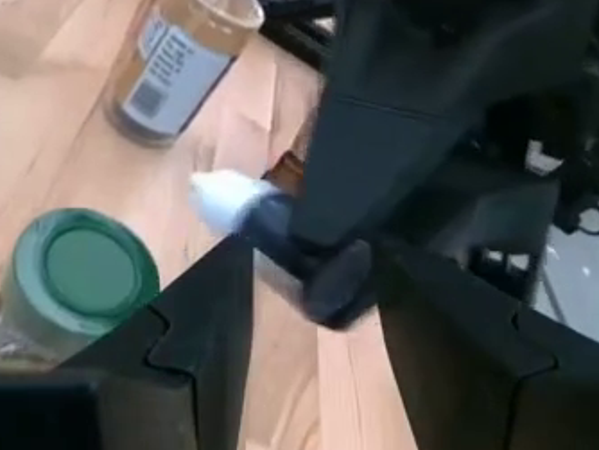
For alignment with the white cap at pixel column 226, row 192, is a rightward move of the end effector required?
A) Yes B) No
B
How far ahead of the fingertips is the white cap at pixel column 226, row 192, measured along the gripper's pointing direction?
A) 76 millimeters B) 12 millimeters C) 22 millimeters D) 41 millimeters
C
